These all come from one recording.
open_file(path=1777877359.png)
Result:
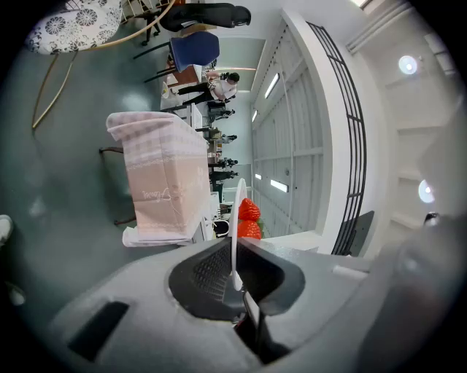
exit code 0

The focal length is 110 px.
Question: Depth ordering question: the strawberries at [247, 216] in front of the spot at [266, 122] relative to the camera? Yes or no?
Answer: yes

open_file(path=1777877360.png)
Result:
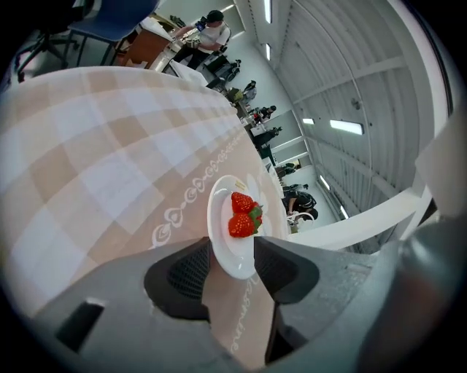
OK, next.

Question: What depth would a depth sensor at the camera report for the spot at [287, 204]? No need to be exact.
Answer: 7 ft

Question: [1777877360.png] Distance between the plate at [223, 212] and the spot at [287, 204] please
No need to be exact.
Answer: 8 ft

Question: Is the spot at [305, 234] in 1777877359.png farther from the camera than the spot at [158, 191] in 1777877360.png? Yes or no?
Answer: yes

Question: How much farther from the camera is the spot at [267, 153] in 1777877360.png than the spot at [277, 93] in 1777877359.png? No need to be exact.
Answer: 8 ft

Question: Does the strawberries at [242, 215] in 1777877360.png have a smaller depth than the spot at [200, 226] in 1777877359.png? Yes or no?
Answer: yes

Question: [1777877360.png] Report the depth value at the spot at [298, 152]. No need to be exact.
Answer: 16 ft

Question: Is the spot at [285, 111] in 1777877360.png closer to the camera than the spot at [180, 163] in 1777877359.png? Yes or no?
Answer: no

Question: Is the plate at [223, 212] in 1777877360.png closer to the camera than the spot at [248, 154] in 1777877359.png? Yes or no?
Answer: yes

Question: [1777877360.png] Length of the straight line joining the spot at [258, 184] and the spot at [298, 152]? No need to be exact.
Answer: 19 ft

